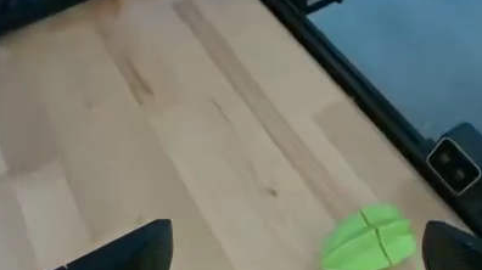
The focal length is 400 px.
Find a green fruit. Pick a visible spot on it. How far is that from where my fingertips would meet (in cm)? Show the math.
Where the fingertips would meet: at (300, 238), depth ≈ 11.0 cm
Green fruit: at (368, 240), depth ≈ 30.6 cm
Forward = object depth − fingertip depth = 30.6 − 11.0 = 19.6 cm
Right of the fingertips ≈ 7.1 cm
Down from the fingertips ≈ 3.6 cm
Distance = √(forward² + right² + down²) = √(19.6² + 7.1² + 3.6²) = 21.2 cm
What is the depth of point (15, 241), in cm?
35.4
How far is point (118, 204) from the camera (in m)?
0.370
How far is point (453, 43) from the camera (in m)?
1.431
